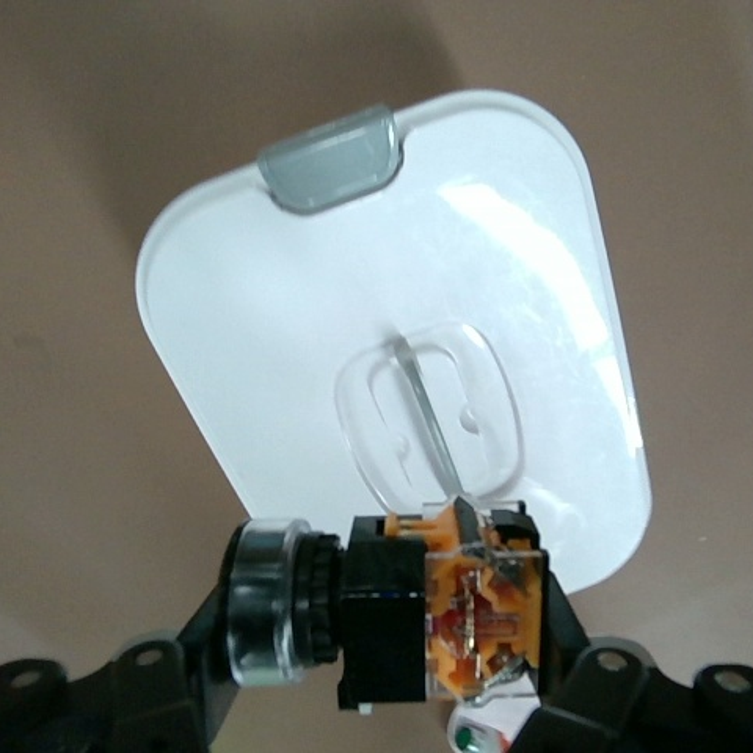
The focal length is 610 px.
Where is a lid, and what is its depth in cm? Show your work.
Location: (378, 306)
Opposite edges: (188, 406), (619, 321)
Apparent size = √((619 - 188)² + (406 - 321)²) = 439 px
Actual size ≈ 23.9 cm
Depth = focal length · actual size / apparent size = 610 · 23.9 / 439 = 33.2 cm
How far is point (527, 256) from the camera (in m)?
0.312
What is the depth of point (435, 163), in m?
0.285
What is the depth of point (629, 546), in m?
0.408
